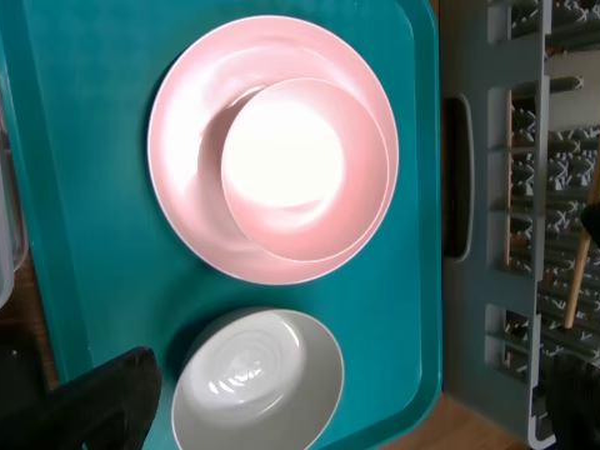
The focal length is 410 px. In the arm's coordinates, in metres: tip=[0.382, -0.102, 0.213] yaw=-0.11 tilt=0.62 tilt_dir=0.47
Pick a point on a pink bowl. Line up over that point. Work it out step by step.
Pink bowl: at (305, 174)
Where the gripper would land: (197, 241)
Offset right in the image: about 0.083 m
Offset up in the image: about 0.043 m
Image right, in the arm's axes = (cos(yaw), sin(yaw)) = (cos(-0.11), sin(-0.11)) = (0.994, -0.110)
Image up, in the arm's axes = (-sin(yaw), cos(yaw)) = (0.110, 0.994)
Move = offset right * image right + offset up * image up = 0.083 * (0.994, -0.110) + 0.043 * (0.110, 0.994) = (0.087, 0.034) m
New position = tip + move = (0.382, -0.102) + (0.087, 0.034) = (0.469, -0.068) m
Length of the move = sqrt(0.087^2 + 0.034^2) = 0.093 m
Lined up to begin with (within 0.02 m)? 0.093 >= 0.02, so no
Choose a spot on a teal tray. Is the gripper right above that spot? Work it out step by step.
Teal tray: at (85, 50)
Where the gripper would land: (197, 241)
Offset right in the image: about -0.055 m
Offset up in the image: about 0.115 m
Image right, in the arm's axes = (cos(yaw), sin(yaw)) = (cos(-0.11), sin(-0.11)) = (0.994, -0.110)
Image up, in the arm's axes = (-sin(yaw), cos(yaw)) = (0.110, 0.994)
Move = offset right * image right + offset up * image up = -0.055 * (0.994, -0.110) + 0.115 * (0.110, 0.994) = (-0.042, 0.120) m
New position = tip + move = (0.382, -0.102) + (-0.042, 0.120) = (0.340, 0.018) m
Length of the move = sqrt((-0.042)^2 + 0.120^2) = 0.127 m
Lined up (within 0.02 m)? 0.127 >= 0.02, so no
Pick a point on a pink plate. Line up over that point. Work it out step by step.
Pink plate: at (263, 50)
Where the gripper would land: (197, 241)
Offset right in the image: about 0.049 m
Offset up in the image: about 0.128 m
Image right, in the arm's axes = (cos(yaw), sin(yaw)) = (cos(-0.11), sin(-0.11)) = (0.994, -0.110)
Image up, in the arm's axes = (-sin(yaw), cos(yaw)) = (0.110, 0.994)
Move = offset right * image right + offset up * image up = 0.049 * (0.994, -0.110) + 0.128 * (0.110, 0.994) = (0.063, 0.122) m
New position = tip + move = (0.382, -0.102) + (0.063, 0.122) = (0.445, 0.020) m
Length of the move = sqrt(0.063^2 + 0.122^2) = 0.137 m
Lined up to begin with (within 0.02 m)? 0.137 >= 0.02, so no
